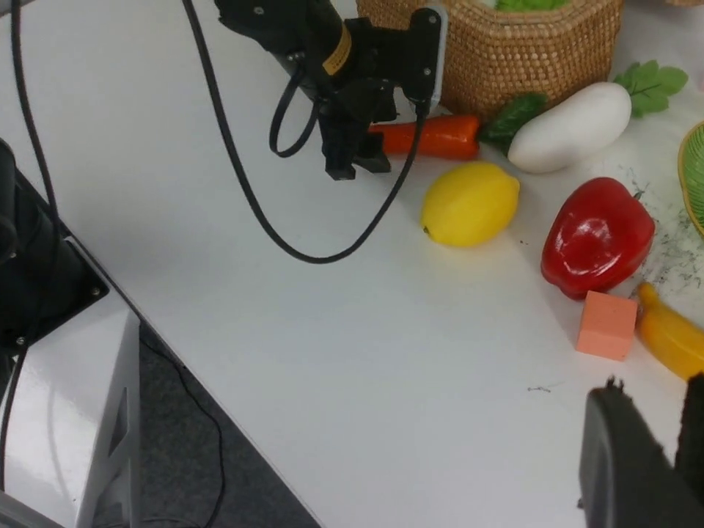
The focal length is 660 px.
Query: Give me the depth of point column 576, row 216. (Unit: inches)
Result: The camera is 19.6 inches from point column 576, row 216.
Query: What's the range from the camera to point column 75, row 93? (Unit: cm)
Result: Around 78.2 centimeters.
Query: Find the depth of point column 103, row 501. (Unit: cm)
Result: The camera is 58.2 centimeters from point column 103, row 501.
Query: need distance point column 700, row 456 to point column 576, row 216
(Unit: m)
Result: Around 0.425 meters, point to point.
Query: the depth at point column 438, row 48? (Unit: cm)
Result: It's roughly 52.0 centimeters from the lens.
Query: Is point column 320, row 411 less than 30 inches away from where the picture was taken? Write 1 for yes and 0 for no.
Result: 1
